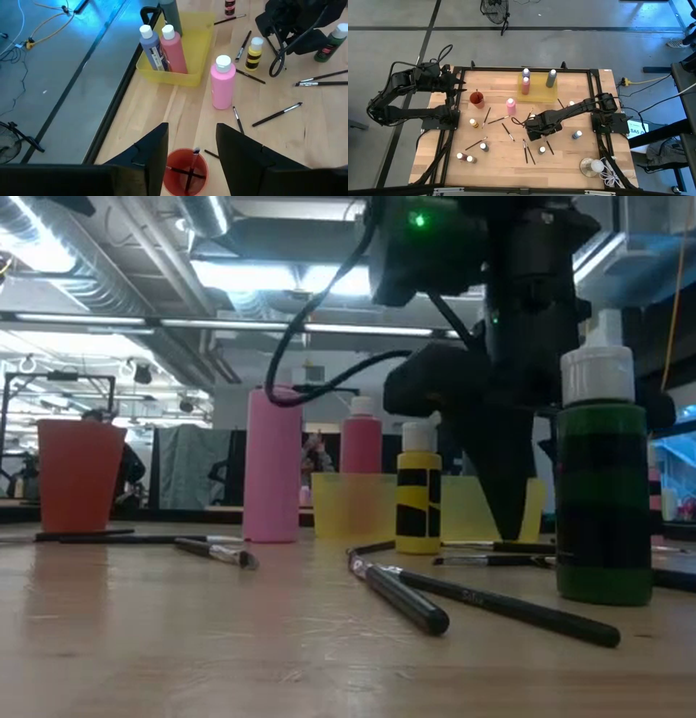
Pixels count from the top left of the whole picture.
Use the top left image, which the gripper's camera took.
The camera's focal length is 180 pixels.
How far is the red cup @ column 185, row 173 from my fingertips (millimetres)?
266
